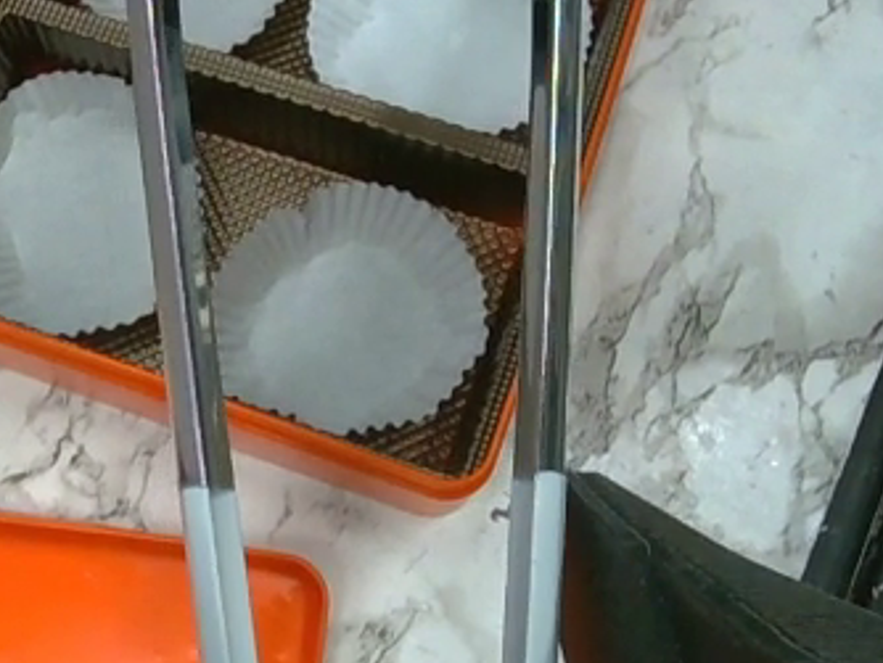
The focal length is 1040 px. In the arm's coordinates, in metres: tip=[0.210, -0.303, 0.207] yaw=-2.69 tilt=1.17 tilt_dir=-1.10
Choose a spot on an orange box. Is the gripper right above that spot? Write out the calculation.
Orange box: at (387, 471)
Where the gripper would land: (300, 601)
Error right in the image ≈ 0.026 m
Error up in the image ≈ 0.031 m
Image right, in the arm's axes = (cos(yaw), sin(yaw)) = (cos(-2.69), sin(-2.69)) = (-0.900, -0.436)
Image up, in the arm's axes = (-sin(yaw), cos(yaw)) = (0.436, -0.900)
Move = error right × image right + error up × image up = 0.026 × (-0.900, -0.436) + 0.031 × (0.436, -0.900) = (-0.010, -0.039) m
Goal = tip + move = (0.210, -0.303) + (-0.010, -0.039) = (0.200, -0.342) m
Length of the move = √((-0.010)² + (-0.039)²) = 0.040 m
Lined up (within 0.02 m)? 0.040 ≥ 0.02, so no
